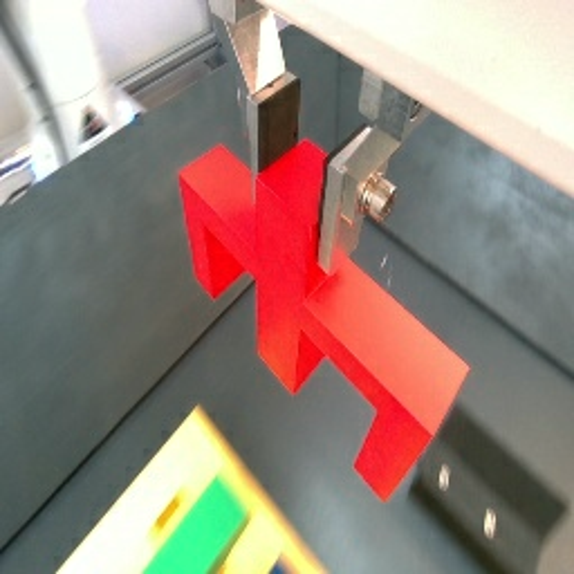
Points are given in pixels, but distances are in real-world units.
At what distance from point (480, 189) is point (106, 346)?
0.506 m

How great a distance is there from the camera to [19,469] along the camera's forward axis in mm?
347

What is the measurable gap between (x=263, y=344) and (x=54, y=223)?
0.284 m

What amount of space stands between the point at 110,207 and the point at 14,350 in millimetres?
145

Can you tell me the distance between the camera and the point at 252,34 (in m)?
0.125

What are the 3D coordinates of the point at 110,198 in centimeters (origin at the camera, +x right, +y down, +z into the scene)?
(-19.1, -7.7, 39.4)

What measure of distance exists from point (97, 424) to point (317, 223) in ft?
1.172

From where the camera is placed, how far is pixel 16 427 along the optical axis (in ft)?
1.134

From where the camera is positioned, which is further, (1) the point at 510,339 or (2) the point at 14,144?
(2) the point at 14,144

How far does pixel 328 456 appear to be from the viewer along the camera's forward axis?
1.287ft

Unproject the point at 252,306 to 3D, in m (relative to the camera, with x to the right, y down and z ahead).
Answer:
(-0.039, 0.017, 0.488)

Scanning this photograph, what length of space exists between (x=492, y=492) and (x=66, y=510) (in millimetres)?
448

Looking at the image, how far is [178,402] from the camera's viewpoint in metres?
0.420

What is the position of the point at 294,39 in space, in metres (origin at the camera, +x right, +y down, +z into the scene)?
(0.022, -0.286, 0.531)

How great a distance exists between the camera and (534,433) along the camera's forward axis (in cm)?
40.5

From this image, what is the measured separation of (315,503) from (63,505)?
0.264 meters

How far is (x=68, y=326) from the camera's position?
371 mm

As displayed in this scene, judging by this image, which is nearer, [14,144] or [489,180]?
[489,180]

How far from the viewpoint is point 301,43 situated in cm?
54.0

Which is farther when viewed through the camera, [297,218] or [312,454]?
[312,454]

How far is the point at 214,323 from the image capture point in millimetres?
473

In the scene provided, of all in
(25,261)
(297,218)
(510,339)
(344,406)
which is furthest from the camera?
(510,339)

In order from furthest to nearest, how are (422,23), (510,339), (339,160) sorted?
(510,339), (339,160), (422,23)
